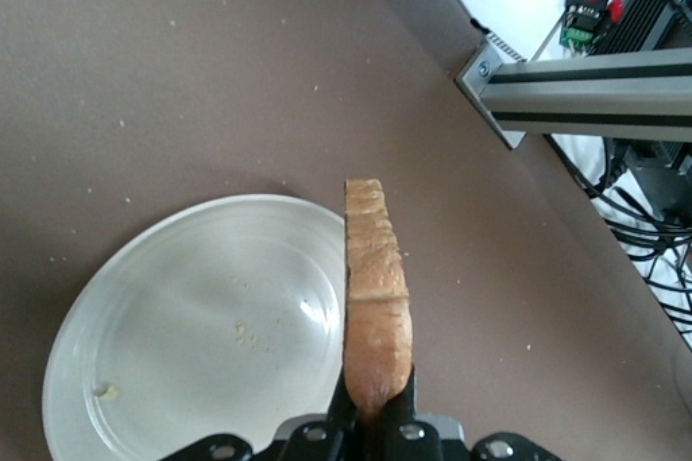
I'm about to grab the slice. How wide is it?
1.7 centimetres.
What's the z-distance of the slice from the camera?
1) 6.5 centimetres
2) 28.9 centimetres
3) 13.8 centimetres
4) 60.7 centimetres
3)
